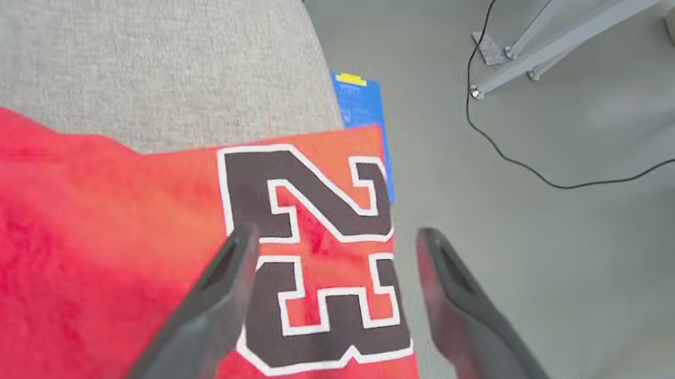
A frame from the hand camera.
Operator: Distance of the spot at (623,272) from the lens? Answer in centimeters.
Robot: 98.7 centimeters
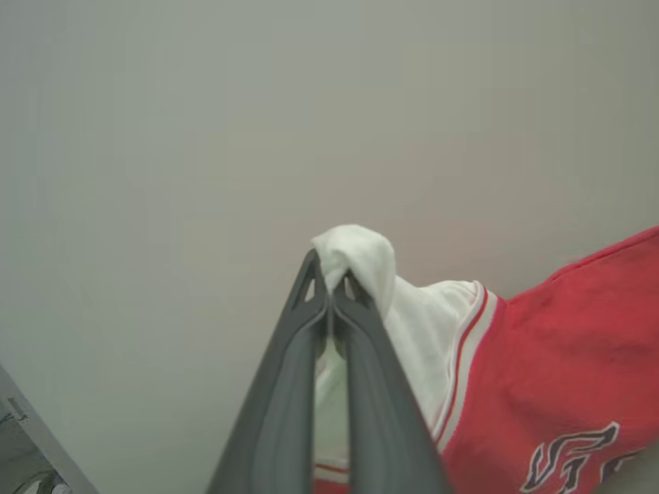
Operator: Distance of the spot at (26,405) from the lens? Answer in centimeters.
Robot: 27.4 centimeters
